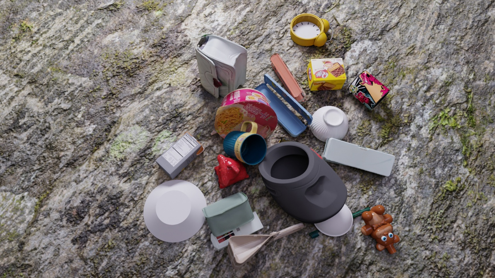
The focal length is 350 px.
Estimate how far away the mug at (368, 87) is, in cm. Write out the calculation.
Endpoints: (354, 78), (380, 101)
Actual size: about 10.8 cm
Apparent size = sqrt((380 - 354)^2 + (101 - 78)^2) = 35 px
Distance from the camera = focal length * actual size / apparent size = 350 * 10.8 / 35 = 108.0 cm
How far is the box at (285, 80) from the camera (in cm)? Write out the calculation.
Endpoints: (271, 55), (302, 101)
Actual size: about 18.0 cm
Apparent size = sqrt((302 - 271)^2 + (101 - 55)^2) = 55 px
Distance from the camera = focal length * actual size / apparent size = 350 * 18.0 / 55 = 114.5 cm
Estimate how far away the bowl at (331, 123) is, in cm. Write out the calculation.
Endpoints: (309, 125), (348, 125)
Actual size: about 11.8 cm
Apparent size = 348 - 309 = 39 px
Distance from the camera = focal length * actual size / apparent size = 350 * 11.8 / 39 = 105.9 cm
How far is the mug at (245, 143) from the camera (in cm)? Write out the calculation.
Endpoints: (248, 120), (248, 164)
Actual size: about 12.1 cm
Apparent size = 164 - 120 = 44 px
Distance from the camera = focal length * actual size / apparent size = 350 * 12.1 / 44 = 96.2 cm
